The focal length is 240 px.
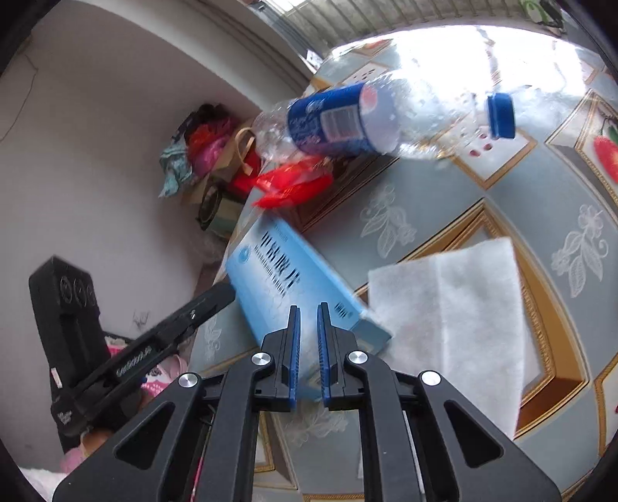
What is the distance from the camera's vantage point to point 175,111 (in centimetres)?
90.2

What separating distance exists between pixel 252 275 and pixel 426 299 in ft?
0.396

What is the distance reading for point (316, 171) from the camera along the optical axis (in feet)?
0.634

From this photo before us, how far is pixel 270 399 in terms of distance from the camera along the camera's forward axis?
6.2cm

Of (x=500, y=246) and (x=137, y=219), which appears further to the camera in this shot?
(x=137, y=219)

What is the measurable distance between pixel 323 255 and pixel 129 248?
1.329 m

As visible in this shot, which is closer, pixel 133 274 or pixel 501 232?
pixel 501 232

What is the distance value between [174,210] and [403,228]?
4.539ft

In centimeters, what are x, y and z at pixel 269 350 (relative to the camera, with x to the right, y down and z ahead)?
(-1.4, 3.6, 8.4)

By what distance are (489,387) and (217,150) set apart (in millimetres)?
1122

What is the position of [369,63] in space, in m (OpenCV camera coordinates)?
(0.091, -0.278, 0.252)

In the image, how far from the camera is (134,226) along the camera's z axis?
42.24 inches

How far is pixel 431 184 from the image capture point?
5.69 inches

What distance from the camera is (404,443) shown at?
0.040 metres

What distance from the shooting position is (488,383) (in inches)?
3.24

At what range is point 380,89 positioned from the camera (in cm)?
12.2

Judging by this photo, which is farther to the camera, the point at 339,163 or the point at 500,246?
the point at 339,163

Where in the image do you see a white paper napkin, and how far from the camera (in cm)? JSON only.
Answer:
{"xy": [452, 324], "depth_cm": 10.9}
